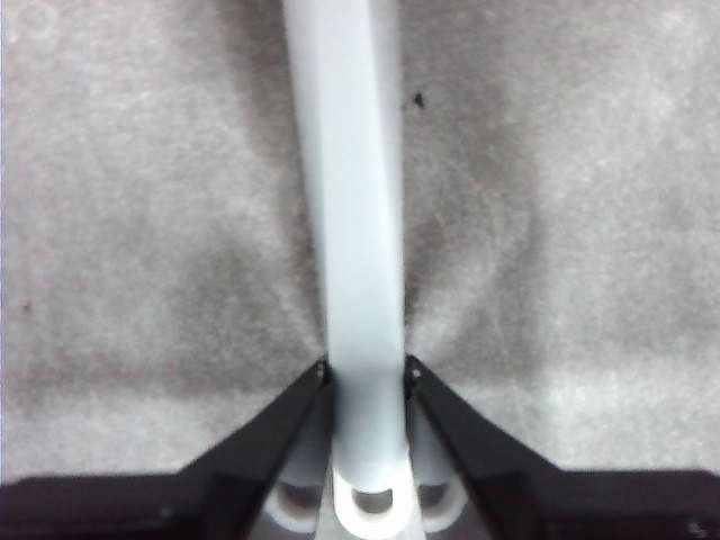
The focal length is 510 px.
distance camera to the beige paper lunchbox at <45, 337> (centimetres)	beige paper lunchbox not visible
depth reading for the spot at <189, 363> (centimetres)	13
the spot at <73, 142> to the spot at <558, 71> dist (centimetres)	13
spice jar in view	NO
